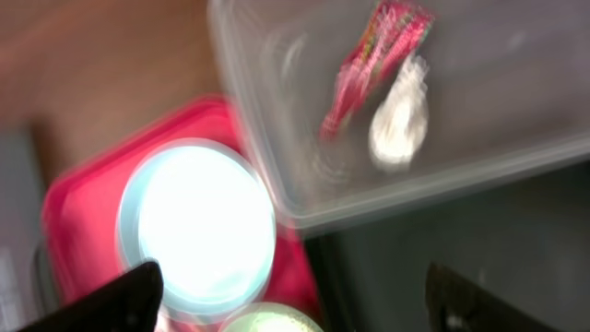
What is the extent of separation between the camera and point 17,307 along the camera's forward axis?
33.2 cm

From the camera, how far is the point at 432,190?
185 mm

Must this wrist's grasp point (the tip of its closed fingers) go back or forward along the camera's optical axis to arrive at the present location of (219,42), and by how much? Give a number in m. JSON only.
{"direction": "forward", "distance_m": 0.118}

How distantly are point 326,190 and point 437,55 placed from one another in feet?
0.521

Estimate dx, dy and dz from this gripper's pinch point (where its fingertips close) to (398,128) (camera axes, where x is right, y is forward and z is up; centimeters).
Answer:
(8.9, 15.4, 6.5)

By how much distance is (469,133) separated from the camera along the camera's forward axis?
261 mm

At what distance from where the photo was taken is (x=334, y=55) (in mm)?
291

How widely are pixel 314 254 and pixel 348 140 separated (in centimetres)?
11.4

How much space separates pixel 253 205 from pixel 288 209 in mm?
106

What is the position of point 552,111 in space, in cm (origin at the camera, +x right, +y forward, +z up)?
(21.6, 24.6, 4.5)

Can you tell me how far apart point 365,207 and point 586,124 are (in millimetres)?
207

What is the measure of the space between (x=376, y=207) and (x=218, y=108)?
201mm

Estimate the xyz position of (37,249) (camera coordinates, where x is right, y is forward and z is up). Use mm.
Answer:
(-314, 365, -104)

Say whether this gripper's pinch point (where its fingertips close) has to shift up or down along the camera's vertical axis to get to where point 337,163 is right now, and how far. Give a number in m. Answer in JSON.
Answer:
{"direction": "up", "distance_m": 0.036}

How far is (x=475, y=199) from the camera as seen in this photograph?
0.855 ft

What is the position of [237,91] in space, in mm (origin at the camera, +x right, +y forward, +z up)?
(-38, 210, 51)

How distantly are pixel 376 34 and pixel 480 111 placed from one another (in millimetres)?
114

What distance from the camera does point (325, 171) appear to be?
292mm

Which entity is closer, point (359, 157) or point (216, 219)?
point (359, 157)

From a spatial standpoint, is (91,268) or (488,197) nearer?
(488,197)

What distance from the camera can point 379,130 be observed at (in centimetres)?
26.2

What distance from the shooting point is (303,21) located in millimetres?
291

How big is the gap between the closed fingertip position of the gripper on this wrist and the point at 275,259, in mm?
222

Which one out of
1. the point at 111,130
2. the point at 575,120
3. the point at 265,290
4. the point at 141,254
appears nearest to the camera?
the point at 575,120

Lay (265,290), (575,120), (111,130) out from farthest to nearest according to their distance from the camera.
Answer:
(111,130) > (265,290) > (575,120)

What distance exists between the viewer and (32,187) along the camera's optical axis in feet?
1.250

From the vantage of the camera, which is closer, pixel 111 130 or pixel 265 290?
pixel 265 290
